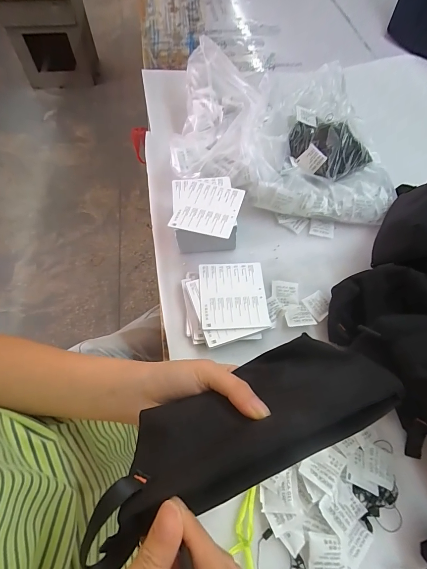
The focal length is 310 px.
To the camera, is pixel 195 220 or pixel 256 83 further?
pixel 256 83

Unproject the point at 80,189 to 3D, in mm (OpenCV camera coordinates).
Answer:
(-722, -513, 1682)

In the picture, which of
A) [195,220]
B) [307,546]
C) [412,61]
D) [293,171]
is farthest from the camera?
[412,61]

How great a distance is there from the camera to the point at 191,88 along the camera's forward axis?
61.1 centimetres

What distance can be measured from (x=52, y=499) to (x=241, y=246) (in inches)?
15.08

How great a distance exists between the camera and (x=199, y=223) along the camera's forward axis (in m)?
0.445

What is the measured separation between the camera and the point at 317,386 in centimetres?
22.0

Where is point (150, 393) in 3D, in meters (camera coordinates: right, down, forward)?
(-0.052, 0.089, 0.256)

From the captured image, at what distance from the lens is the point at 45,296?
1.302 metres

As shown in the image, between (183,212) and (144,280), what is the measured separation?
942mm

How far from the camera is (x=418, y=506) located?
1.098 feet

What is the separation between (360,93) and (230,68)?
16.14 inches

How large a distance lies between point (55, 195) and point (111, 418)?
1652mm

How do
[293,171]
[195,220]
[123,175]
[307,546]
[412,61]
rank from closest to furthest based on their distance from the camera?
[307,546], [195,220], [293,171], [412,61], [123,175]

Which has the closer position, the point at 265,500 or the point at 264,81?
the point at 265,500

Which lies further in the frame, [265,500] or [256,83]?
[256,83]

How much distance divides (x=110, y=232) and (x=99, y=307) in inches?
16.50

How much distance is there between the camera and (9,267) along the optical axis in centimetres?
136.3

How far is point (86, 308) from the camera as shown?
129.4 cm

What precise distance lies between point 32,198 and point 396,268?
1.778 m

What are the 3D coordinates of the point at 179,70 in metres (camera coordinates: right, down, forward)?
(-0.085, -0.527, 0.764)

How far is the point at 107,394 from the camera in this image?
26.9cm

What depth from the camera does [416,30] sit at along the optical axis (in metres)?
0.884
